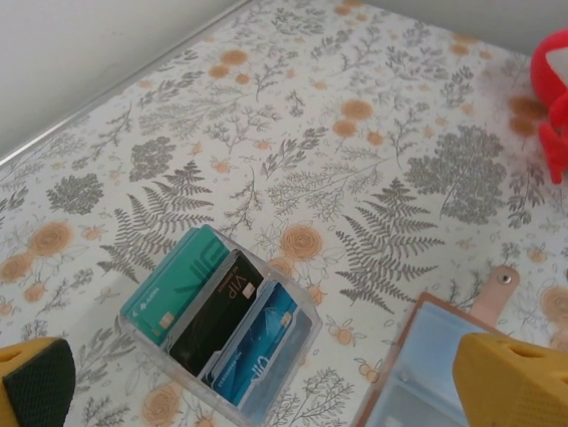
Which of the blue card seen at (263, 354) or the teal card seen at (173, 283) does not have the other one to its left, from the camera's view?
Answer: the teal card
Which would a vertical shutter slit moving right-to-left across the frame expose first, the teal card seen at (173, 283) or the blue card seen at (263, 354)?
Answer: the blue card
